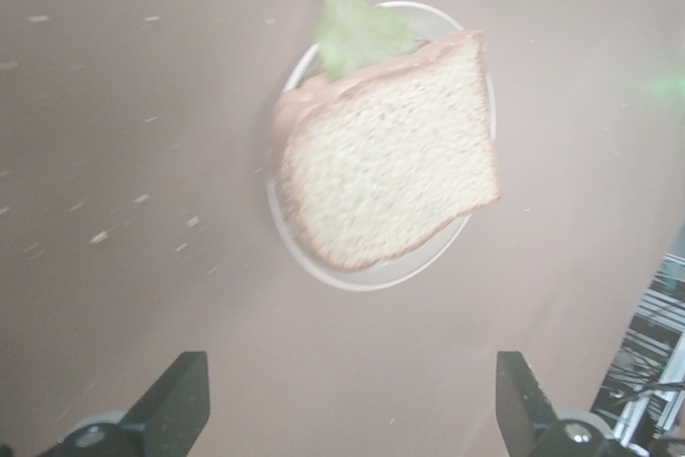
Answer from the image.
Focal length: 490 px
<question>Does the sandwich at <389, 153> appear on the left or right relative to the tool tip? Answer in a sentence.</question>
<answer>For the sandwich at <389, 153>, it's right.</answer>
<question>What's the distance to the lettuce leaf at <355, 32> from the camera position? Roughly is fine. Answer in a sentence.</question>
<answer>That's 30 centimeters.</answer>
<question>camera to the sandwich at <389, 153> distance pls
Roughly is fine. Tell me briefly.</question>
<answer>Close to 29 centimeters.</answer>
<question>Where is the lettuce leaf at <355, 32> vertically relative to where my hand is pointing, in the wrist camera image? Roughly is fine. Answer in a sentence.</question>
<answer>Jog 14 centimeters up.</answer>
